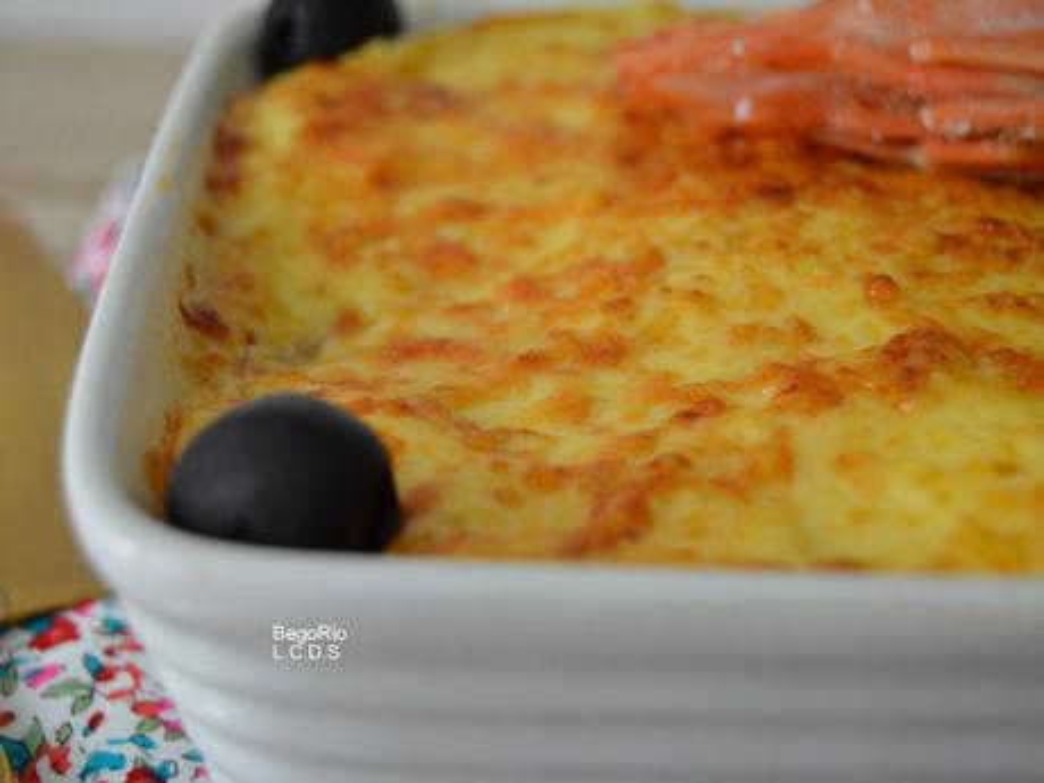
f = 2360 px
The black olive near (287, 480) and the spot at pixel (611, 386) are 5.1 cm apart.
The spot at pixel (539, 416) and the spot at pixel (806, 629) are 5.5 cm apart.
The black olive near (287, 480) sits 22.3 cm from the camera.
